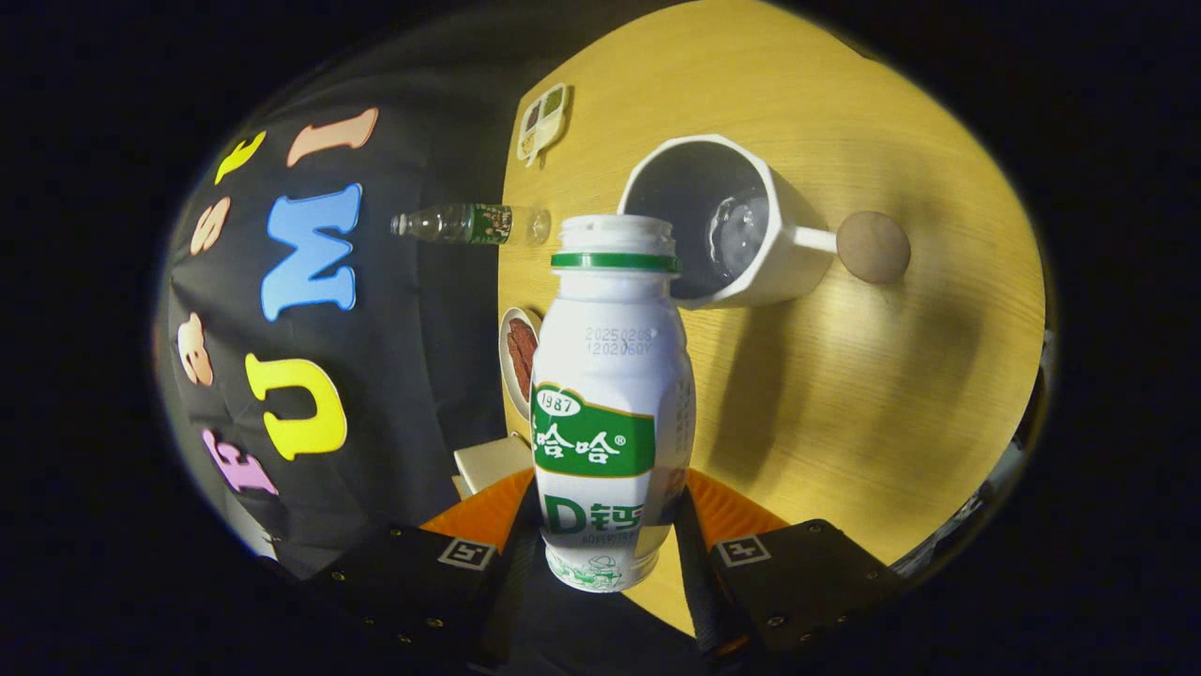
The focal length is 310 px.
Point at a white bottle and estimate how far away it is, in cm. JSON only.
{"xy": [615, 391], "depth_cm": 7.8}
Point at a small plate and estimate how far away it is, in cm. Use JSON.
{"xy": [514, 313], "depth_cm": 48.9}
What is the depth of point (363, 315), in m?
0.55
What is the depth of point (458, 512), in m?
0.09
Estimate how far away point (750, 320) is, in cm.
19.9
